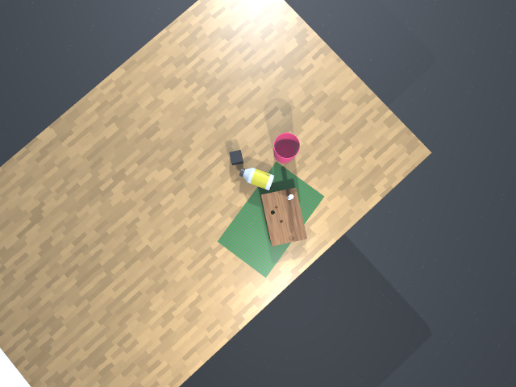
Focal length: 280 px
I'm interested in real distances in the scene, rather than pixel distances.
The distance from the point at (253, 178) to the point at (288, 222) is 194 mm.
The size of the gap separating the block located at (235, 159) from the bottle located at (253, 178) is 21 mm.
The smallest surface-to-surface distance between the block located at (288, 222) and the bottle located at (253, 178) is 9 mm.
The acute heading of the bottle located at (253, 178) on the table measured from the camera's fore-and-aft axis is 65°.
